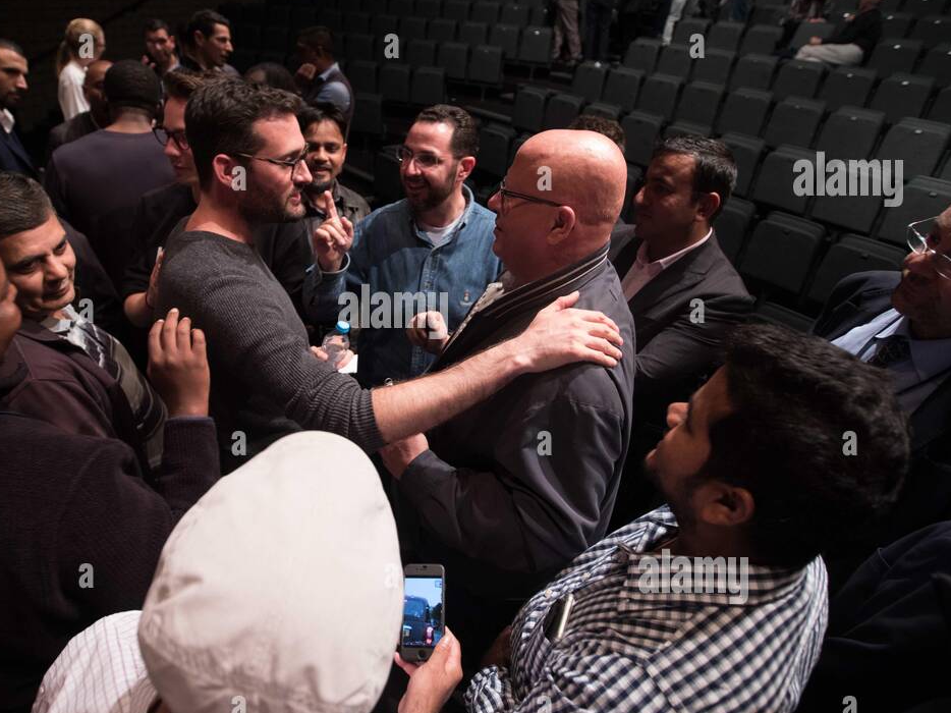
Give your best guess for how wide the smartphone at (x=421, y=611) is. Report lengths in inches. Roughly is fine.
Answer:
2
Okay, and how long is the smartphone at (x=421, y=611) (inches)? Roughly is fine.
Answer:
6
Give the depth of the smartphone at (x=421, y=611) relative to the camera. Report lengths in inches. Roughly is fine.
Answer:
42
